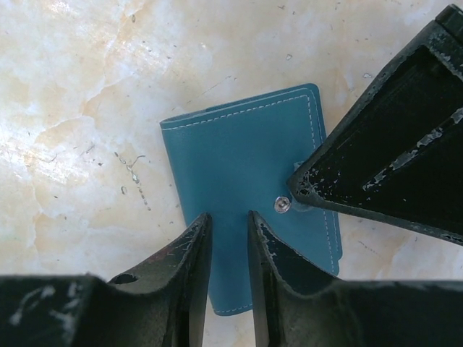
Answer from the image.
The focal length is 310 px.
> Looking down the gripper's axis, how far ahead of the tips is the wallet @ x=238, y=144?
approximately 2.5cm
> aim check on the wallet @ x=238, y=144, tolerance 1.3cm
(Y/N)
N
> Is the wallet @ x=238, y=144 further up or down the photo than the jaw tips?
up
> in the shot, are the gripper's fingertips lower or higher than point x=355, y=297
higher
